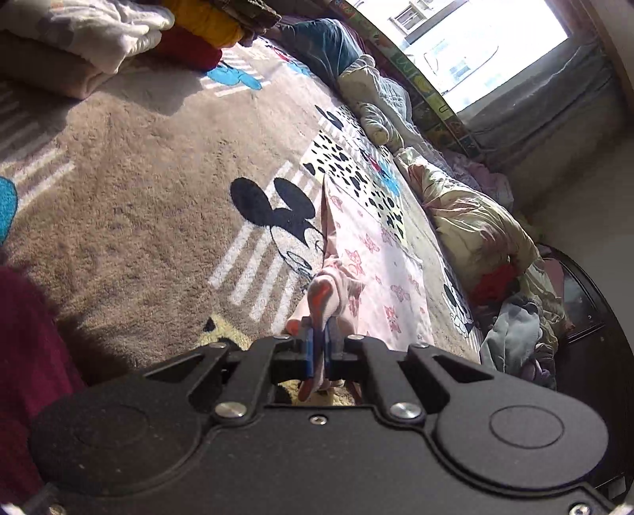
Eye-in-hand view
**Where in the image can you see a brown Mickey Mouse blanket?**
(x=131, y=197)

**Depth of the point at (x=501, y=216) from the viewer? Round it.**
82 cm

